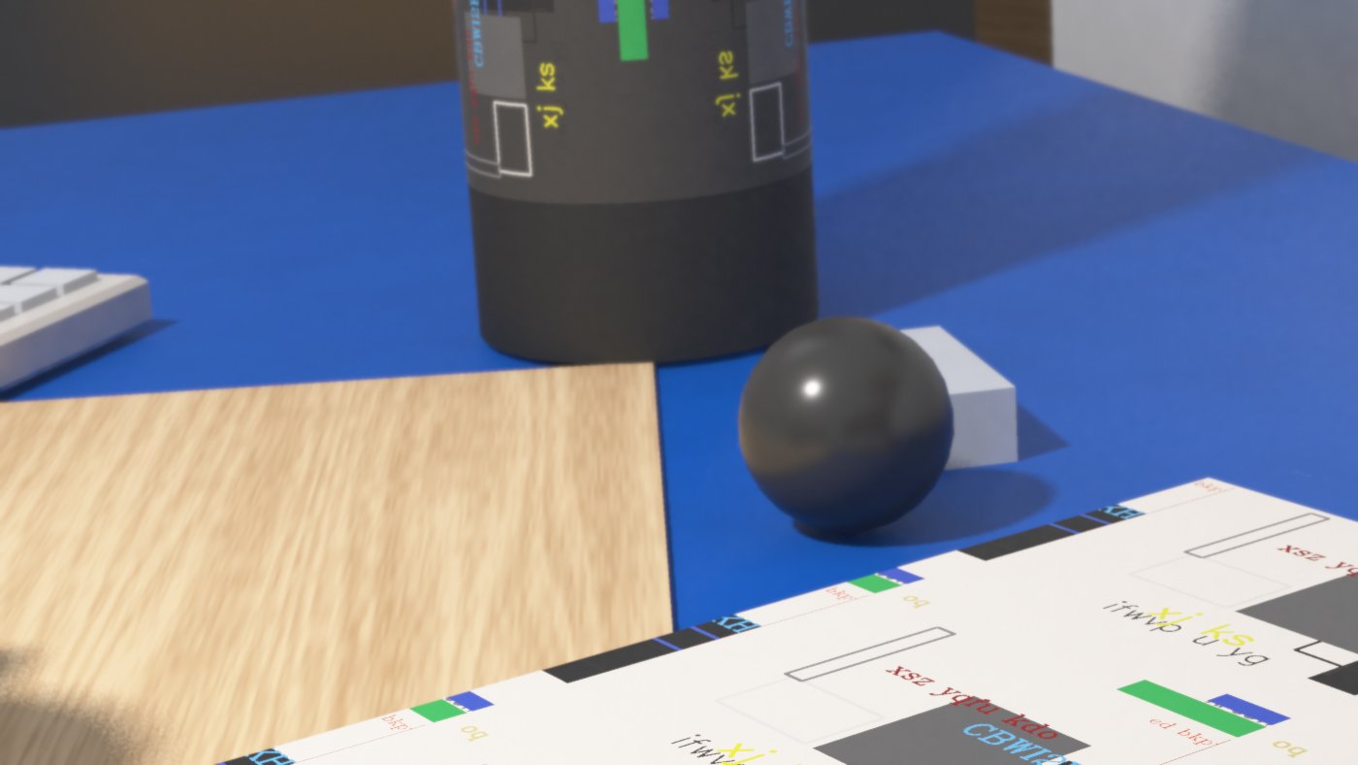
- farther from camera (the surface at (1246,608) vs the ball near (846,424)): ball near (846,424)
- relative depth the surface at (678,554) wrt the surface at (350,734) (centimeters): 16.5
- line length the surface at (350,734) to the ball near (846,424) (centimeters): 17.2
- farther from lens, the surface at (1054,267) or the surface at (1068,576): surface at (1054,267)
- closer: the surface at (1150,512) or the surface at (1183,32): surface at (1150,512)
